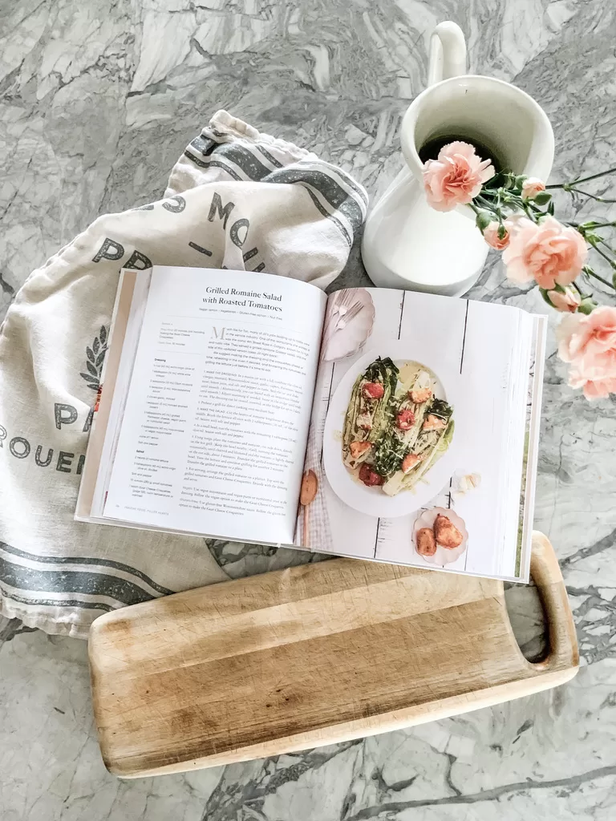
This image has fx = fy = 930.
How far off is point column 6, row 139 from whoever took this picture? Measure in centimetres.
Somewhere near 96.4 centimetres.
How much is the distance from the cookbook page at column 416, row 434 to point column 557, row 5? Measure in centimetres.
That's roughly 48.7 centimetres.
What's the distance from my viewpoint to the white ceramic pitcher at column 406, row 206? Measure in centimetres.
About 80.8 centimetres.
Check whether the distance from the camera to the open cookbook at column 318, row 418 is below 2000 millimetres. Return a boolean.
True
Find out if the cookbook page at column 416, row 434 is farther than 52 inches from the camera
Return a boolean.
False
